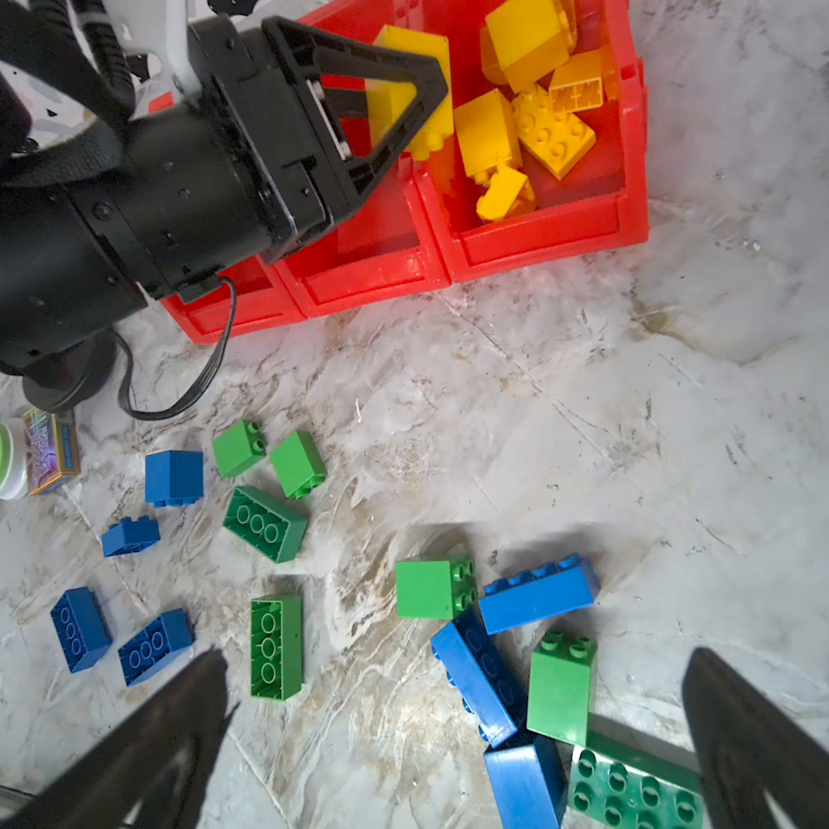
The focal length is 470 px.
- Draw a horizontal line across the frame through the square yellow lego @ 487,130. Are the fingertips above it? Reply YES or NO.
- NO.
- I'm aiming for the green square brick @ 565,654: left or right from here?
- The answer is right.
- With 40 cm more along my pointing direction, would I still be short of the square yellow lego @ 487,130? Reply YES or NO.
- NO
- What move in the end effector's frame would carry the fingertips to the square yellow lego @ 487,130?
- The fingertips will meet the square yellow lego @ 487,130 after a gripper-frame move of 2.3 cm right, 10.3 cm up and 27.3 cm forward.
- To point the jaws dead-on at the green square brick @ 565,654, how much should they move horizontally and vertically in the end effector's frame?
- The alignment correction needed for the green square brick @ 565,654 in the tool frame is 6.1 cm right and 13.6 cm down.
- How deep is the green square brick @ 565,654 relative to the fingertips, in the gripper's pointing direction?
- About 10.7 cm, forward only.
